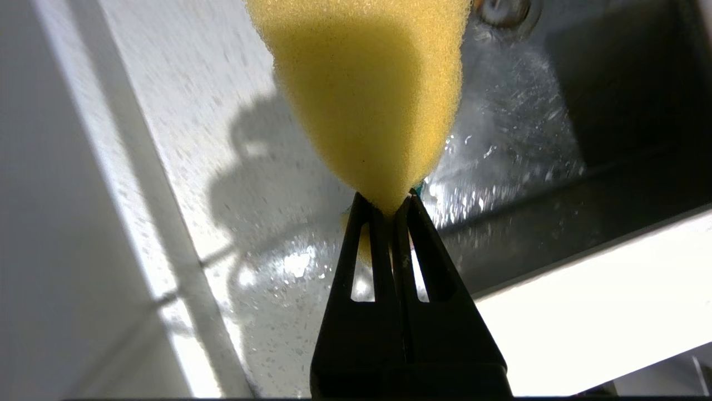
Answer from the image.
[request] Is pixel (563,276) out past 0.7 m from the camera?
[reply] No
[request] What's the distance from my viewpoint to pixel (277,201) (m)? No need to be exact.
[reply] 0.27
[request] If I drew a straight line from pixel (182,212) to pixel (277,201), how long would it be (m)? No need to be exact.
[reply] 0.07
